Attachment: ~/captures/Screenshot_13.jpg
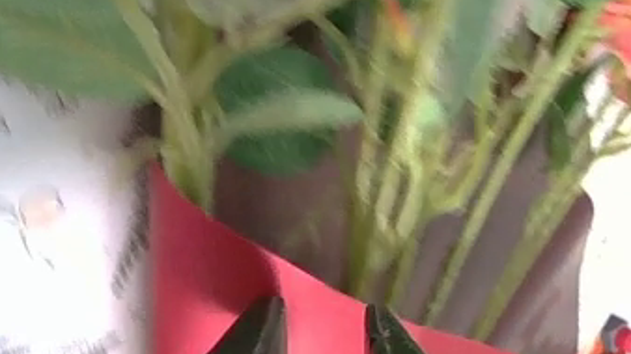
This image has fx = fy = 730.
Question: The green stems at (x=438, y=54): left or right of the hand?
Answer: right

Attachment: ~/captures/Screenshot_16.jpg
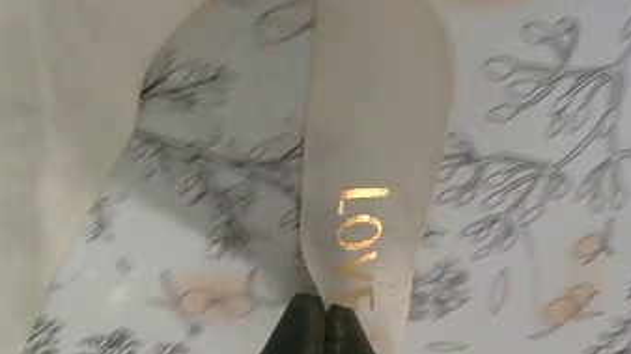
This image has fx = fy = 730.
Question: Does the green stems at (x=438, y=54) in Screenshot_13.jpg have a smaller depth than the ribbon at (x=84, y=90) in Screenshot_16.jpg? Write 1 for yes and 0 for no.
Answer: 0

